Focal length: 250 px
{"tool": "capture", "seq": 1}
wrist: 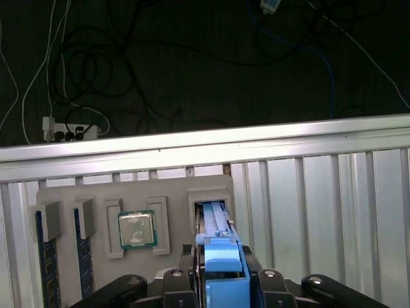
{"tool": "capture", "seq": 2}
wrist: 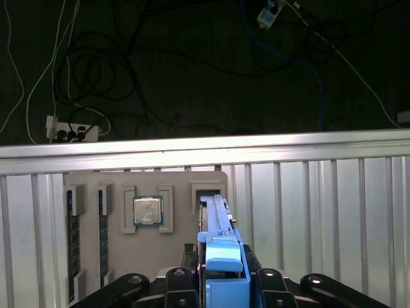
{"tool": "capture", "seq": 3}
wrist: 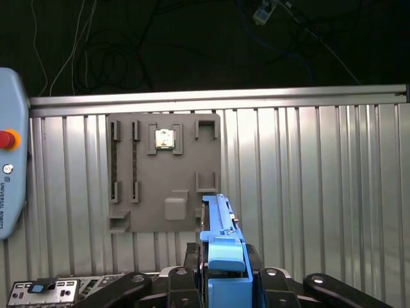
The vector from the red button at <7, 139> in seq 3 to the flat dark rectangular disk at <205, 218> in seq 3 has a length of 39.9 centimetres.
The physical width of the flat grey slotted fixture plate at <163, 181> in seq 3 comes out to 19.9 centimetres.
